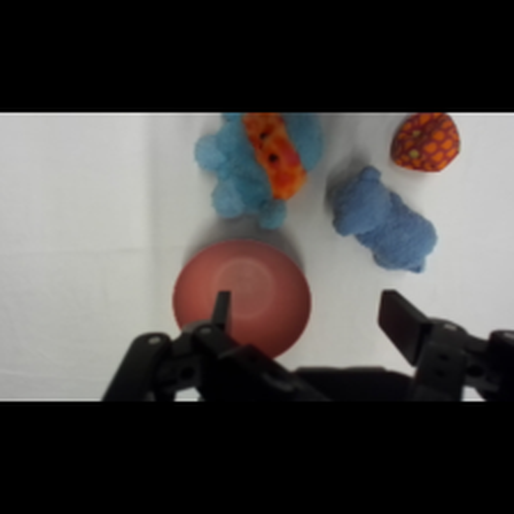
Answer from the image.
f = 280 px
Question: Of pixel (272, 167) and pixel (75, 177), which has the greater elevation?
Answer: pixel (272, 167)

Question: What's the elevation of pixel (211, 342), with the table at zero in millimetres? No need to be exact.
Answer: approx. 295 mm

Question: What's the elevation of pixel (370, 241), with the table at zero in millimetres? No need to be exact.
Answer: approx. 34 mm

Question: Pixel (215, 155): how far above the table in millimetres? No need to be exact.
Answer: approx. 57 mm

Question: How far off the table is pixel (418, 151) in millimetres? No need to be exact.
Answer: approx. 51 mm

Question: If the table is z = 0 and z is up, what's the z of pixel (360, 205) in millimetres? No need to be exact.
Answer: approx. 73 mm

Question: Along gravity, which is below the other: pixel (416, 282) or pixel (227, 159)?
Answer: pixel (416, 282)

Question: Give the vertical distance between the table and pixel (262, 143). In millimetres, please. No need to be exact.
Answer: approx. 64 mm

